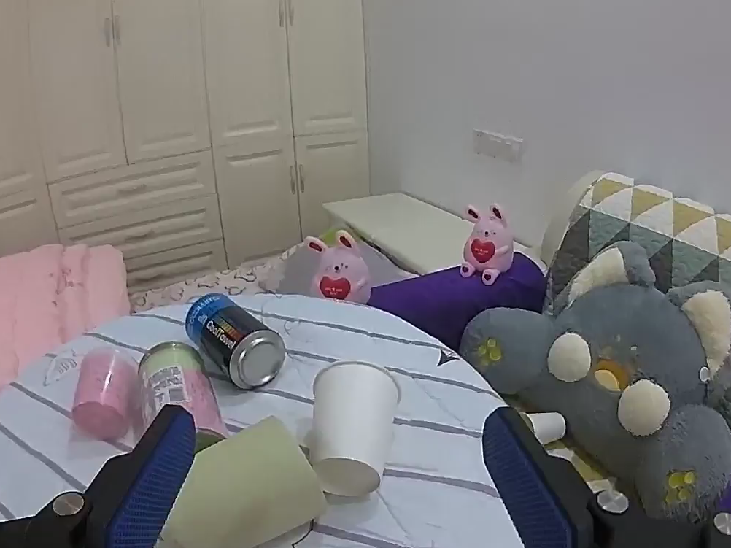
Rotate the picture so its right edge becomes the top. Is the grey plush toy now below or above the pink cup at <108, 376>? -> above
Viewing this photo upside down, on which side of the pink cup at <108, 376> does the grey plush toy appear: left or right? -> left
